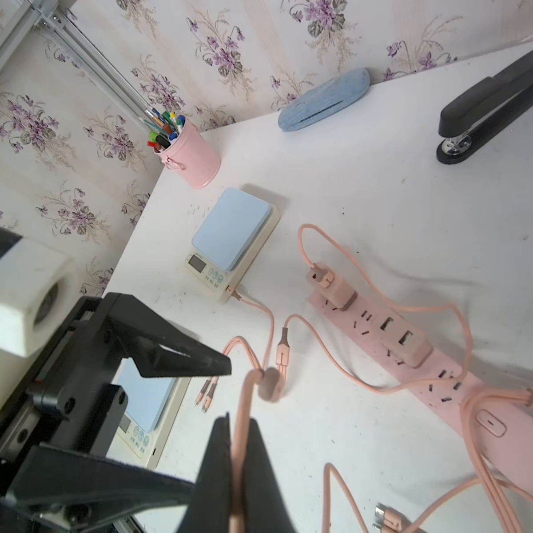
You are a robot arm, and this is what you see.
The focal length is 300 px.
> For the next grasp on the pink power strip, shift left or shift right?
Right.
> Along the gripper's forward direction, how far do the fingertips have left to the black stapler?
~30.0 cm.
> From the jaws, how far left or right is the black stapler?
28.8 cm right.
